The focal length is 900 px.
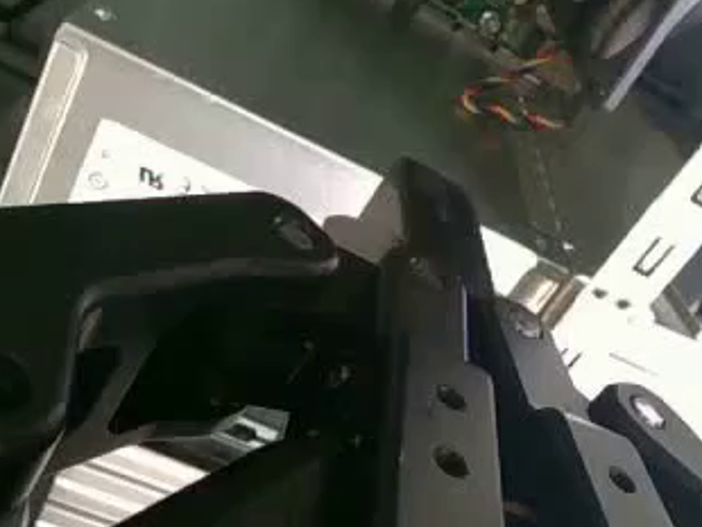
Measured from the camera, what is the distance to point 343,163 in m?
0.22

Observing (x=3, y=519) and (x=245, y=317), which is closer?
(x=3, y=519)

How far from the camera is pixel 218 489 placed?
0.08 metres

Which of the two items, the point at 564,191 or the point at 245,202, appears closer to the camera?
the point at 245,202

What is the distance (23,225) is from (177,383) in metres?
0.03

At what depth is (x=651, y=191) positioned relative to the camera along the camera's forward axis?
8.24 inches

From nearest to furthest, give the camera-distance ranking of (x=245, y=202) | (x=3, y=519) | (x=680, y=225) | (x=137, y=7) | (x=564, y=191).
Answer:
(x=3, y=519), (x=245, y=202), (x=680, y=225), (x=137, y=7), (x=564, y=191)

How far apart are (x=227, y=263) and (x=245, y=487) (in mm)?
30

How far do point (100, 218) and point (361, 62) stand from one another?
194 mm

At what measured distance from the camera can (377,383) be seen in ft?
0.31

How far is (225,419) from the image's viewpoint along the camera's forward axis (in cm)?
10.9

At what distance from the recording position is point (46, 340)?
0.255 ft

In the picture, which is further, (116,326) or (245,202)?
(245,202)

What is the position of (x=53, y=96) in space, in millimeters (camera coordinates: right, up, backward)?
(-70, 40, -214)

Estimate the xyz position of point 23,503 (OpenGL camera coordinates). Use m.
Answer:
(-0.027, -0.019, -0.074)

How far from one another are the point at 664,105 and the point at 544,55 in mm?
108

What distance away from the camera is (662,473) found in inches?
4.14

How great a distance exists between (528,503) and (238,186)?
5.76 inches

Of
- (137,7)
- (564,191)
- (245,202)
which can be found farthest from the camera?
(564,191)

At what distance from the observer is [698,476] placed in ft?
0.33

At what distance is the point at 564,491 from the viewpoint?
0.09 meters

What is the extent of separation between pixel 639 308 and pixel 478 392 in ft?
0.45

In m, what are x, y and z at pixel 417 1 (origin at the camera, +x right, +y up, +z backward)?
(0.026, 0.101, -0.341)
